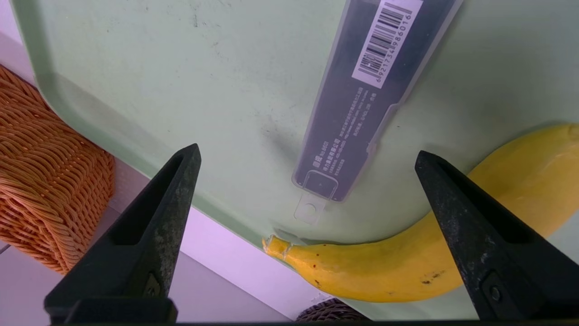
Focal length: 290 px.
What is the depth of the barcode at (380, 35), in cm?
10.8
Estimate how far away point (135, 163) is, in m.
0.253
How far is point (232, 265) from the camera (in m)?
0.353
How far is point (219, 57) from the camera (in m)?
0.157
